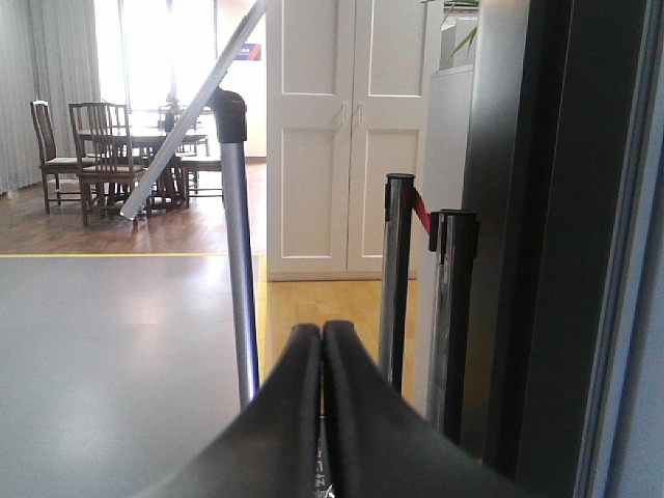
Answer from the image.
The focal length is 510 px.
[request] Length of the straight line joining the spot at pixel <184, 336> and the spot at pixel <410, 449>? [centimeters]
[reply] Best guess: 223.3 cm.
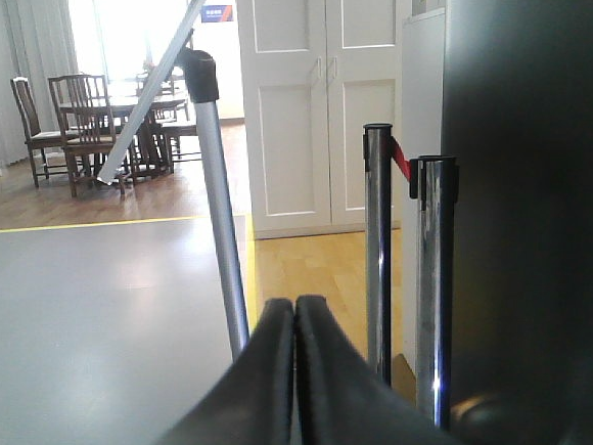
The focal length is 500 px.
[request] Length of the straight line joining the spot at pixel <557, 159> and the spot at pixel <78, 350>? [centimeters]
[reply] Best guess: 182.6 cm.
